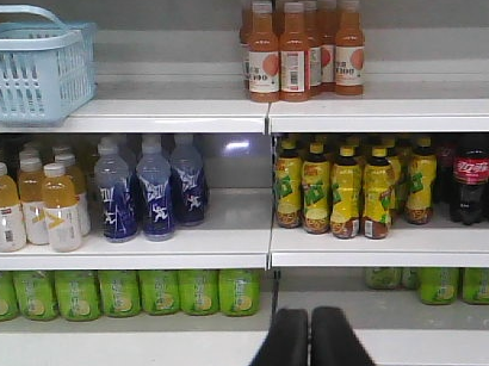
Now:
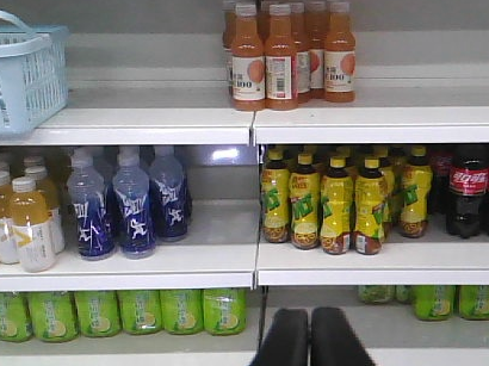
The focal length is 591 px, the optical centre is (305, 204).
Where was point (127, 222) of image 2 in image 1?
[149, 206]
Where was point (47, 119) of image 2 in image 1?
[77, 109]
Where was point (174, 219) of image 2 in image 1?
[193, 205]
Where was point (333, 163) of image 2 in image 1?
[343, 152]
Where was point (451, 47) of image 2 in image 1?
[456, 43]
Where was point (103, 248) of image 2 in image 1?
[126, 231]
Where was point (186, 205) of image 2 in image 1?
[204, 193]
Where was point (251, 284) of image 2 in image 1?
[264, 265]
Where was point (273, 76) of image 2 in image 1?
[287, 70]
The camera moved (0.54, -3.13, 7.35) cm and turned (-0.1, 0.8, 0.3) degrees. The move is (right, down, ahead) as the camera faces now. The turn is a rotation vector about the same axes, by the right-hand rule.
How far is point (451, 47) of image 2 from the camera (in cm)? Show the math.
In image 1: (456, 43)
Lens distortion: small
With the camera's turn undone = (456, 43) rotated by (0.1, -0.8, -0.3) degrees = (446, 42)
Shift in x = 446 - 451 = -5 px, too small to triangulate
Estimated depth ≈ 134.9 cm
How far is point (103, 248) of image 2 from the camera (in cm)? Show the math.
In image 1: (126, 231)
Lens distortion: small
With the camera's turn undone = (126, 231) rotated by (0.1, -0.8, -0.3) degrees = (117, 231)
Shift in y = 231 - 248 = -17 px
Pixels from centre = 231 - 204 = 27 px
Depth = (focal length × move down - pixels from centre × move ahead) / shift = (591 × (-3.13) - 27 × 7.35) / (-17) = (-1849.83 - 198.45) / (-17) = -2048.28 / (-17) = 120.5 cm
